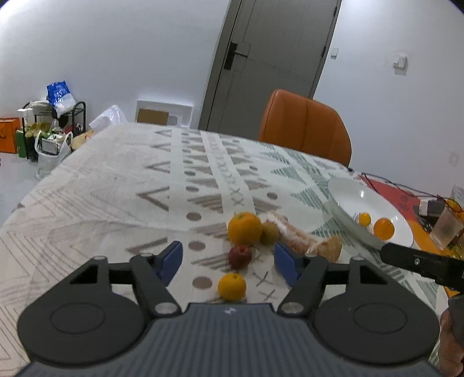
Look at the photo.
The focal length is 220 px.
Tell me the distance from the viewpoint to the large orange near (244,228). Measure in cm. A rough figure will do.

23

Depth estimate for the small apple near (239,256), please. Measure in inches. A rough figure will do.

8

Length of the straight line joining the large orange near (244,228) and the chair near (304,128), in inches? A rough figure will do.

30

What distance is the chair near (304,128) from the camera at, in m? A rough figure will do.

0.85

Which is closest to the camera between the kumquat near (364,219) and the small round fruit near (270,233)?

small round fruit

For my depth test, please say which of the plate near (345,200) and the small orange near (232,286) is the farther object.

plate

